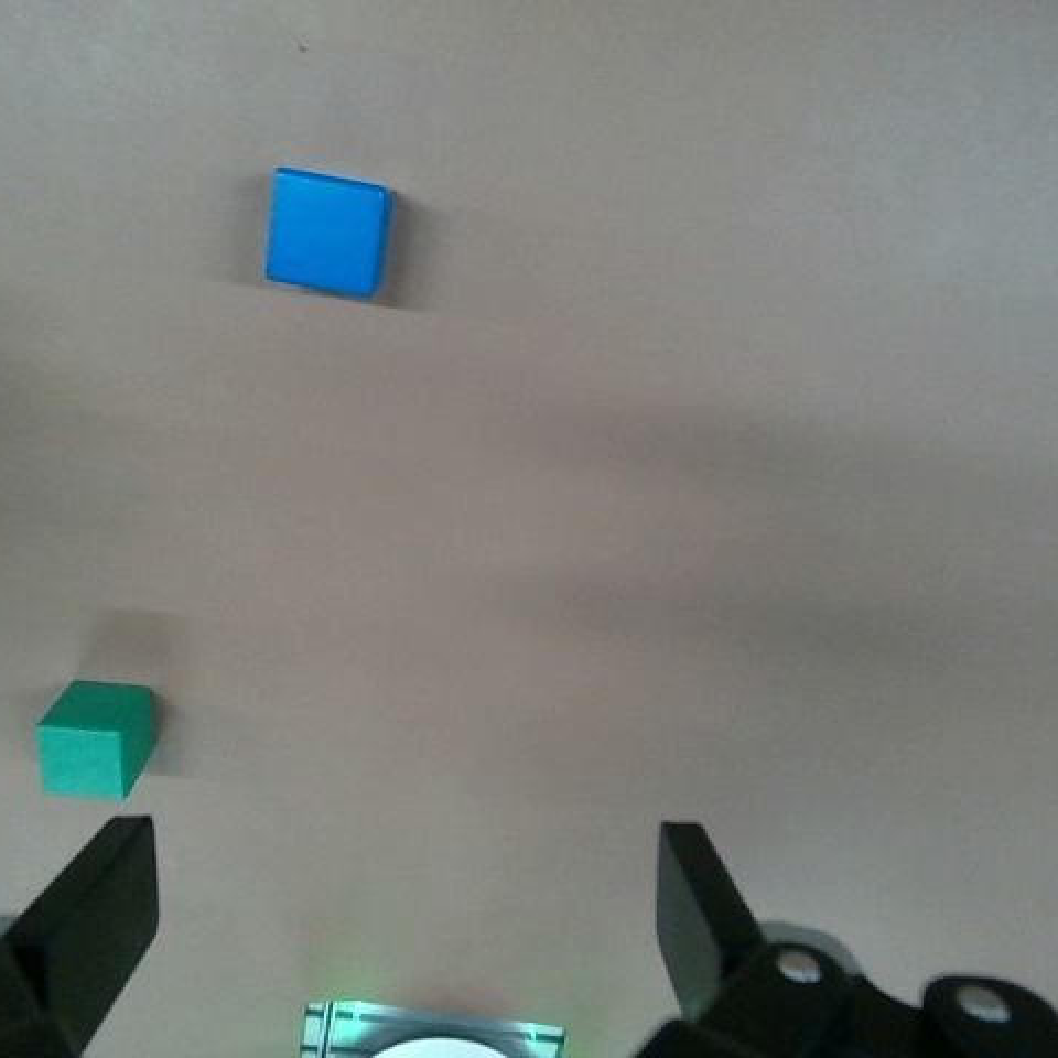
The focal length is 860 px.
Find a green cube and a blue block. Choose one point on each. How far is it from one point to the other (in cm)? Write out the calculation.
Green cube: at (98, 728), depth: about 49.1 cm
Blue block: at (327, 241), depth: about 39.0 cm
Gap across the image: about 28.9 cm
Depth gap = 49.1 - 39.0 = 10.1 cm
Total distance = sqrt(gap across the image^2 + depth gap^2) = sqrt(28.9^2 + 10.1^2) = 30.6 cm
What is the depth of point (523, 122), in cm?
41.6
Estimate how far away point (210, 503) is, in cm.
48.8
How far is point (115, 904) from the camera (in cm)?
13.3
